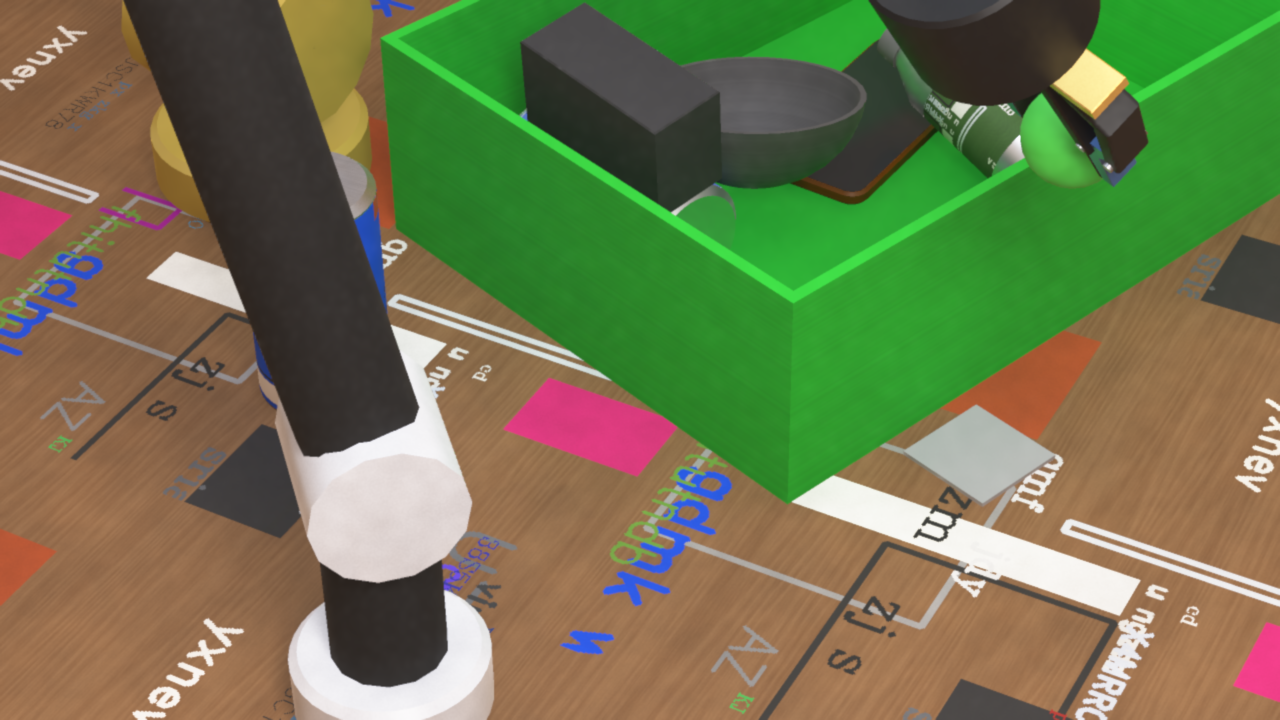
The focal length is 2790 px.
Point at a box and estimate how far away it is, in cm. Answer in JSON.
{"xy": [623, 106], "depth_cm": 135.3}
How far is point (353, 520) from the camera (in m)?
1.099
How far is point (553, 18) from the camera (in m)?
1.488
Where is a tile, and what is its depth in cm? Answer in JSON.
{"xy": [979, 455], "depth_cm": 133.8}
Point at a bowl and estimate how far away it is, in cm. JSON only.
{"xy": [780, 107], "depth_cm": 149.5}
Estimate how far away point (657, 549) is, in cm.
129.2
